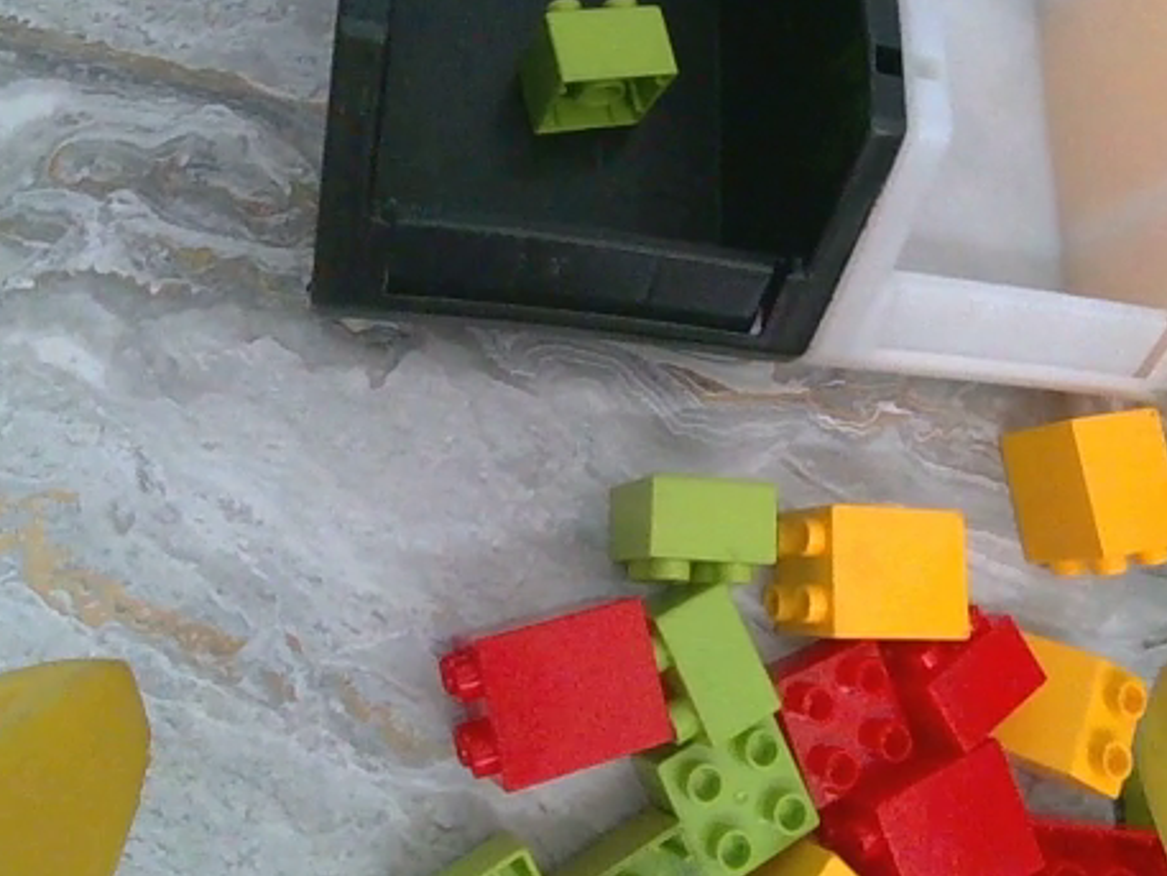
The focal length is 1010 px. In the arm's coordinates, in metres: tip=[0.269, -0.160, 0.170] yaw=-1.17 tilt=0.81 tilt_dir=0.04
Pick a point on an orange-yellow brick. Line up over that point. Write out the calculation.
Orange-yellow brick: at (861, 570)
Spot straight below the gripper: (414, 674)
Gap right in the picture ≈ 0.101 m
Gap up in the picture ≈ 0.023 m
Picture right, in the arm's axes = (cos(yaw), sin(yaw)) = (cos(-1.17), sin(-1.17)) = (0.390, -0.921)
Picture up, in the arm's axes = (-sin(yaw), cos(yaw)) = (0.921, 0.390)
Move = gap right × picture right + gap up × picture up = 0.101 × (0.390, -0.921) + 0.023 × (0.921, 0.390) = (0.061, -0.084) m
Target = tip + move = (0.269, -0.160) + (0.061, -0.084) = (0.330, -0.244) m
Distance to move = √(0.061² + (-0.084)²) = 0.104 m
Lined up to begin with (within 0.02 m)? 0.104 ≥ 0.02, so no
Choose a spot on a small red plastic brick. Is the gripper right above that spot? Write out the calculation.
Small red plastic brick: at (568, 685)
Spot straight below the gripper: (414, 674)
Gap right in the picture ≈ 0.027 m
Gap up in the picture ≈ -0.002 m
Picture right, in the arm's axes = (cos(yaw), sin(yaw)) = (cos(-1.17), sin(-1.17)) = (0.390, -0.921)
Picture up, in the arm's axes = (-sin(yaw), cos(yaw)) = (0.921, 0.390)
Move = gap right × picture right + gap up × picture up = 0.027 × (0.390, -0.921) + (-0.002) × (0.921, 0.390) = (0.009, -0.026) m
Target = tip + move = (0.269, -0.160) + (0.009, -0.026) = (0.278, -0.186) m
Distance to move = √(0.009² + (-0.026)²) = 0.028 m
Lined up (within 0.02 m)? 0.028 ≥ 0.02, so no
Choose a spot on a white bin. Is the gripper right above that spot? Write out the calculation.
White bin: at (1094, 197)
Spot straight below the gripper: (414, 674)
Gap right in the picture ≈ 0.201 m
Gap up in the picture ≈ 0.141 m
Picture right, in the arm's axes = (cos(yaw), sin(yaw)) = (cos(-1.17), sin(-1.17)) = (0.390, -0.921)
Picture up, in the arm's axes = (-sin(yaw), cos(yaw)) = (0.921, 0.390)
Move = gap right × picture right + gap up × picture up = 0.201 × (0.390, -0.921) + 0.141 × (0.921, 0.390) = (0.208, -0.130) m
Target = tip + move = (0.269, -0.160) + (0.208, -0.130) = (0.477, -0.290) m
Distance to move = √(0.208² + (-0.130)²) = 0.245 m
Lined up (within 0.02 m)? 0.245 ≥ 0.02, so no
